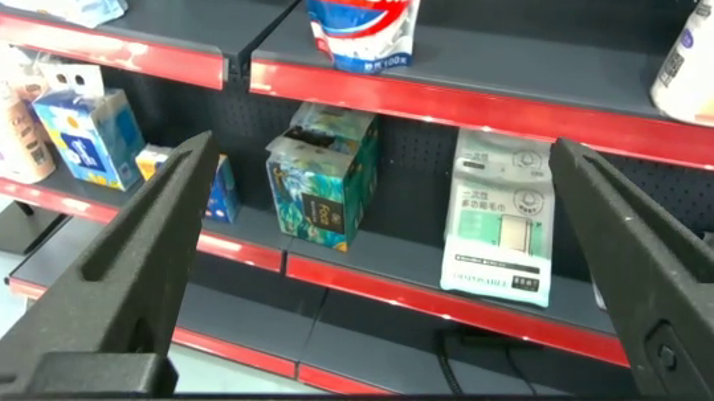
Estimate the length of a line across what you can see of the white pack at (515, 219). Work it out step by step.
Physical size ~ 17.0 cm
Endpoints: (448, 211), (553, 224)
Apparent size = sqrt((553 - 448)**2 + (224 - 211)**2) = 106 px
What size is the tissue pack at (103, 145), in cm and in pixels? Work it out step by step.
Physical size ~ 19.7 cm
Endpoints: (74, 91), (126, 188)
Apparent size = sqrt((126 - 74)**2 + (188 - 91)**2) = 110 px
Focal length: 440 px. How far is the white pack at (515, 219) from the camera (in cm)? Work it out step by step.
Depth = focal length * physical size / apparent size = 440 * 17.0 / 106 = 70.6 cm
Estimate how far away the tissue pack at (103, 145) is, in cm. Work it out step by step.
Depth = focal length * physical size / apparent size = 440 * 19.7 / 110 = 78.8 cm
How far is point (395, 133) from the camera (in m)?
0.853
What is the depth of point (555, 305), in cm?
69.9
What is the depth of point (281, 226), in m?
0.769
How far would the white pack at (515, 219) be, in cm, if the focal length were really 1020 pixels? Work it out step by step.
Depth = focal length * physical size / apparent size = 1020 * 17.0 / 106 = 163.6 cm
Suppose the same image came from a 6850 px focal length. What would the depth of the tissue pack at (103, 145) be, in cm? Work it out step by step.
Depth = focal length * physical size / apparent size = 6850 * 19.7 / 110 = 1226.8 cm
